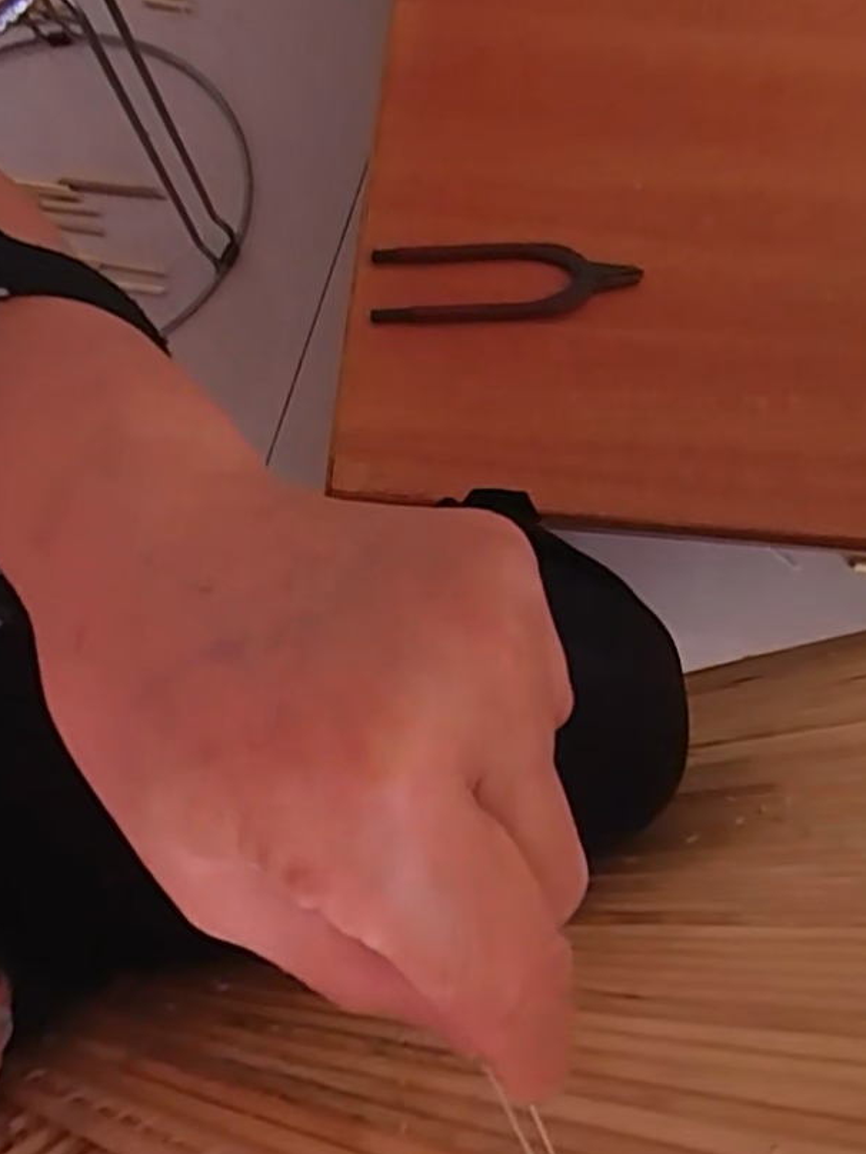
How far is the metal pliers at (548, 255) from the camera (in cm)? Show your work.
Edge pixels: (380, 267), (639, 267)
Real size across the line of sight: about 15.1 cm
Apparent size = 639 - 380 = 259 px
Focal length: about 860 px
Distance = focal length * real size / apparent size = 860 * 15.1 / 259 = 50.1 cm
